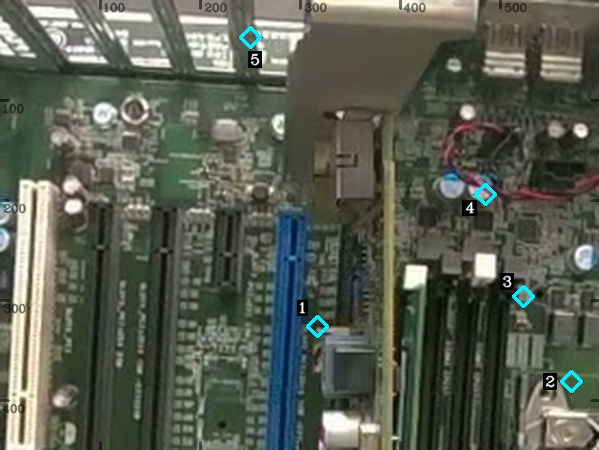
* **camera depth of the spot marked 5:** 25.3 cm
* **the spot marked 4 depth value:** 28.1 cm
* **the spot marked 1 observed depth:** 28.0 cm
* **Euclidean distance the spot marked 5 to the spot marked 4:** 9.0 cm
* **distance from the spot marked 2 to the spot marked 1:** 8.6 cm
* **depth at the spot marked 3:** 28.4 cm
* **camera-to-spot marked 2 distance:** 28.0 cm
